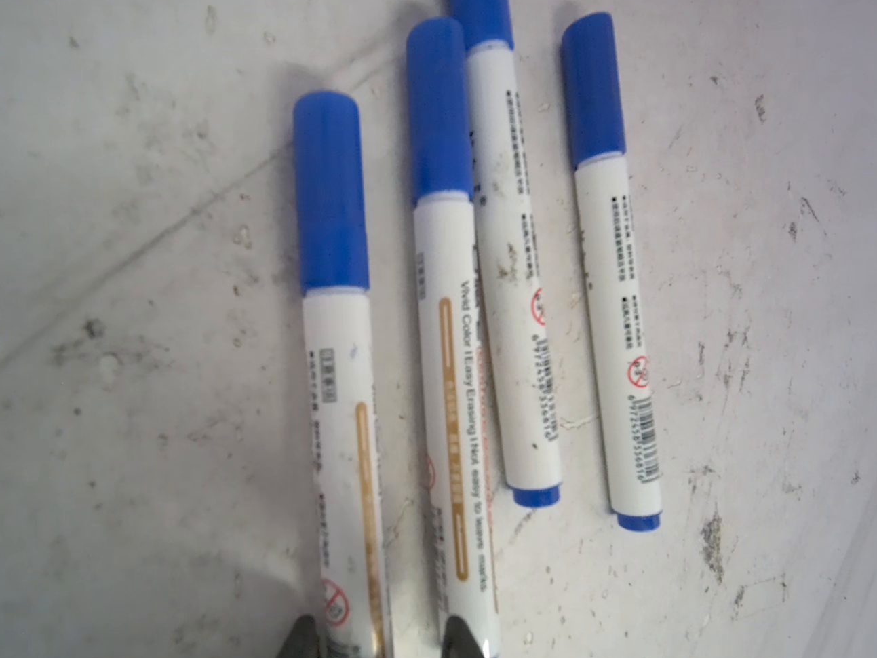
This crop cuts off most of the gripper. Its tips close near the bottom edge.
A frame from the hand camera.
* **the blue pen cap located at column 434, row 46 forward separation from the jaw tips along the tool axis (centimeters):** 5.8
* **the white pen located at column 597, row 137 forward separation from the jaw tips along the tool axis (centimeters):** 8.0
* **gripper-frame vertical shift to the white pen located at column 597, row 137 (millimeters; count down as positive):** -88
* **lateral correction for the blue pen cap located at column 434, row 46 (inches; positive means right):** +0.5
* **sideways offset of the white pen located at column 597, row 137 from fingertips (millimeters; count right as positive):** +61
